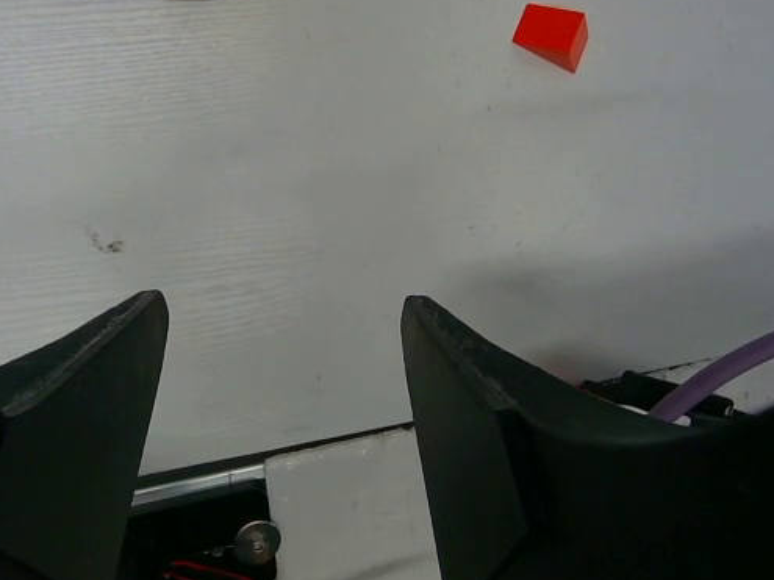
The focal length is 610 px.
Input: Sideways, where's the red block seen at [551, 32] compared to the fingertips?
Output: 14.8cm to the right.
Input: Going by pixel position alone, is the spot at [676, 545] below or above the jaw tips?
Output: Below.
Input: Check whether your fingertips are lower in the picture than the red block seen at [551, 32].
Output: Yes.
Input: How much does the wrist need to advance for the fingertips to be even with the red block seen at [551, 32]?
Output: 23.8cm.
